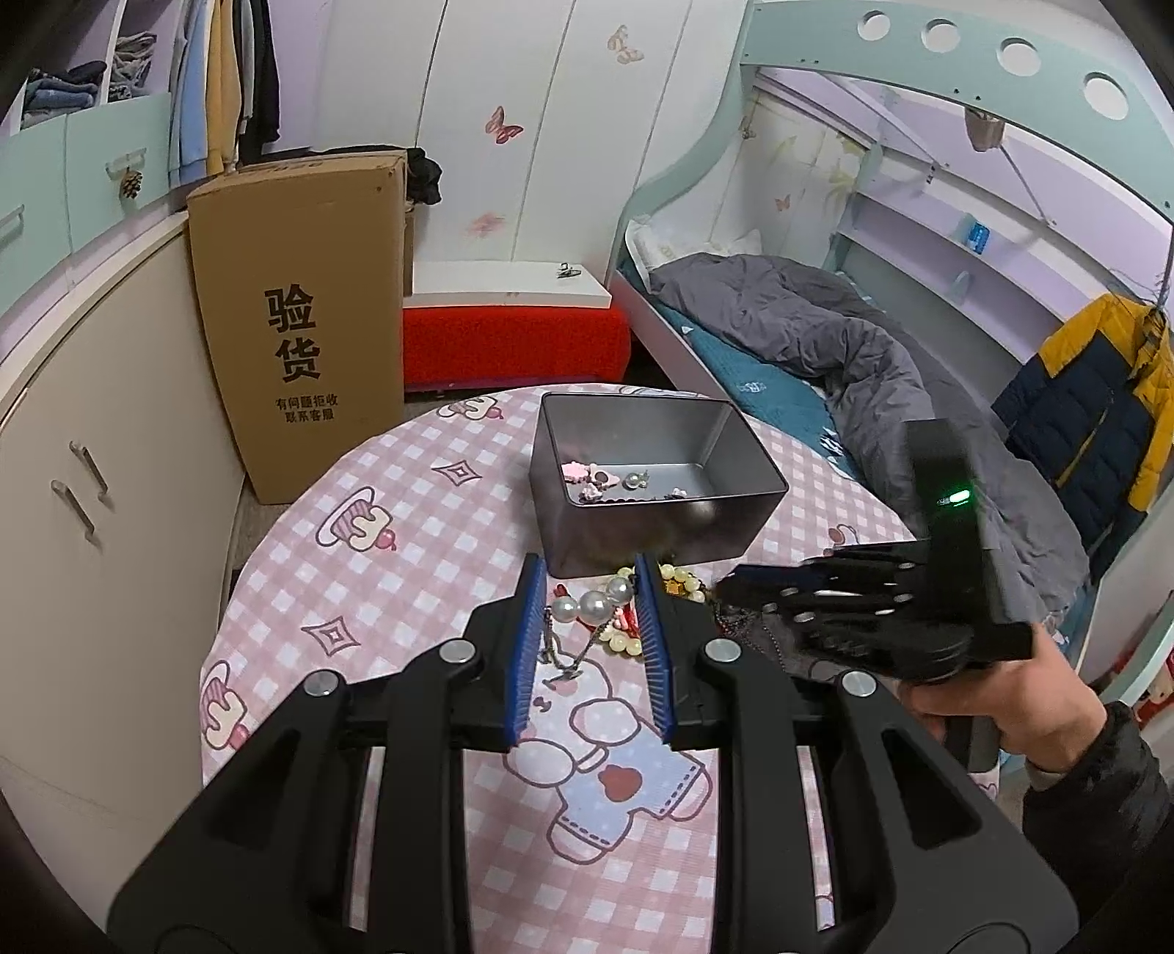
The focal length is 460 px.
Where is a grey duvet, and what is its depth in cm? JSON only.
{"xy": [797, 316], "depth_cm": 120.8}
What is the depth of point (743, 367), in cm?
115.4
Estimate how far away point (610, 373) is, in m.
1.574
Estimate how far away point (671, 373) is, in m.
1.328
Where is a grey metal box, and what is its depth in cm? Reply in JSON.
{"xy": [695, 445], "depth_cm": 34.8}
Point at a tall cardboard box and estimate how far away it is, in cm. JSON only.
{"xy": [295, 246], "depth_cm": 63.1}
